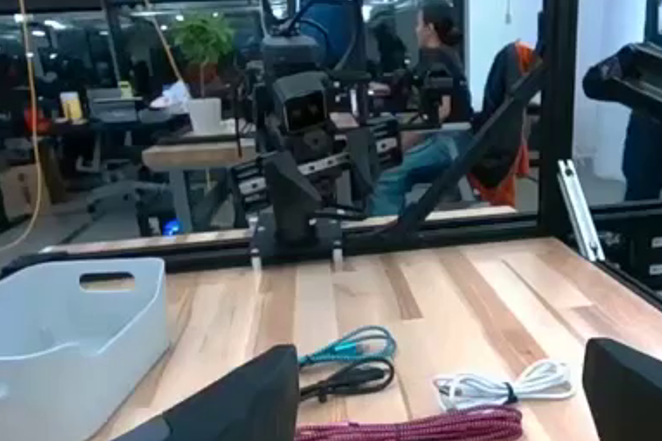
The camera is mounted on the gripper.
Determine if the end effector, advanced 12 centimeters along its pointing direction, would still be short of the white bin seen at (9, 376). Return JSON.
=> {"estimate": true}
By how much, and which way, is the white bin seen at (9, 376) off to the side of the gripper? (Unit: cm) Roughly is fine. Return JSON. Count right as positive.
=> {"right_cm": -26}
